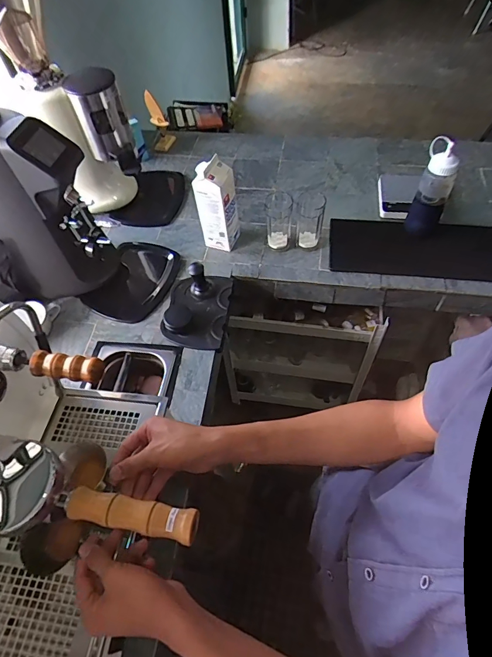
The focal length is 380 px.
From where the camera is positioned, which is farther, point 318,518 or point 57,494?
point 318,518

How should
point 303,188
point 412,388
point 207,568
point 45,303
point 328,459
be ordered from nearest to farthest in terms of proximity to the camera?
point 328,459
point 45,303
point 303,188
point 207,568
point 412,388

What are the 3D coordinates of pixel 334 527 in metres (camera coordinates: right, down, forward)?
(0.135, 0.301, 0.585)

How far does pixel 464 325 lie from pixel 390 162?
0.532 metres

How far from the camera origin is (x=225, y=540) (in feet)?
4.329

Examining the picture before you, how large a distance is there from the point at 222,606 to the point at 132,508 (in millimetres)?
1093

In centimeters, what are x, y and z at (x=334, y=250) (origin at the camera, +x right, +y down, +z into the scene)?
(23.4, -20.6, 102.3)

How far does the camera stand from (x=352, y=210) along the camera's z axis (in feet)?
3.413

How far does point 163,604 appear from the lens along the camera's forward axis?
1.266 feet

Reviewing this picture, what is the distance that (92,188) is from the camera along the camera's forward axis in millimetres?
1067

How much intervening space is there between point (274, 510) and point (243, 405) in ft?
1.347

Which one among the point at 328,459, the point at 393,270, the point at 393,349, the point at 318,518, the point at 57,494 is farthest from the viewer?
the point at 393,349

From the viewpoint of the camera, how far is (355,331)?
1113 mm

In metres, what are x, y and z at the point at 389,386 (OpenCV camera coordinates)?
(0.646, 0.260, 1.735)

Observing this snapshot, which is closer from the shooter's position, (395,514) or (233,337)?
(395,514)

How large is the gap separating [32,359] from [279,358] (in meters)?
1.027

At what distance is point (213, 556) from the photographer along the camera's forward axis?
1.297m

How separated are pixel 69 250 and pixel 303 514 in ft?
3.772

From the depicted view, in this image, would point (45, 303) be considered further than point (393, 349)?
No

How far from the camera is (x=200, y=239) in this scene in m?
1.028

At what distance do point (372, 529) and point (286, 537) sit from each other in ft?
3.372

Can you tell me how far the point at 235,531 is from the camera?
133.3 cm

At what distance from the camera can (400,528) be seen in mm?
423
